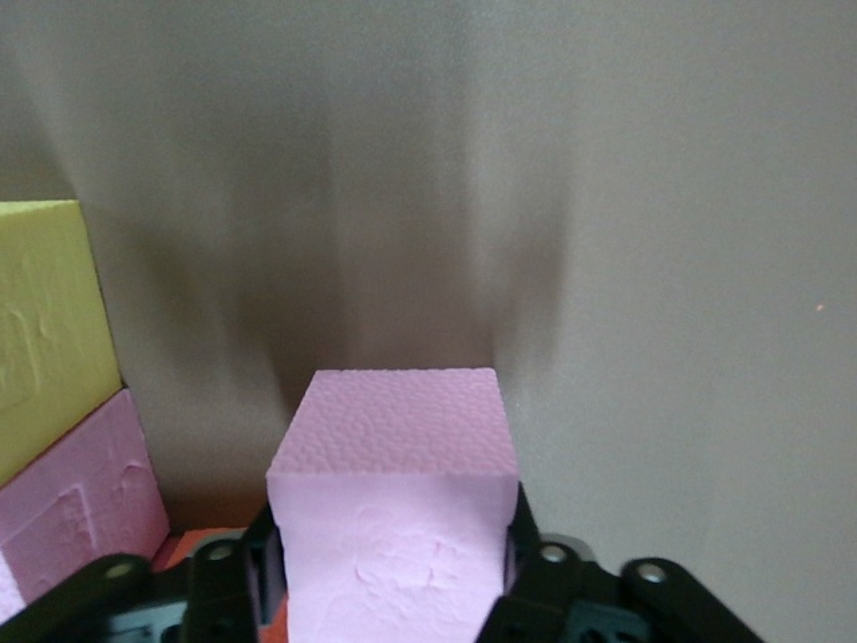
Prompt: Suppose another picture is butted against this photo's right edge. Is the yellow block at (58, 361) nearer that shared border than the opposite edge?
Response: No

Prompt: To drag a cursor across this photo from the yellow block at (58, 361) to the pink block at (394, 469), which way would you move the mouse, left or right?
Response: Right

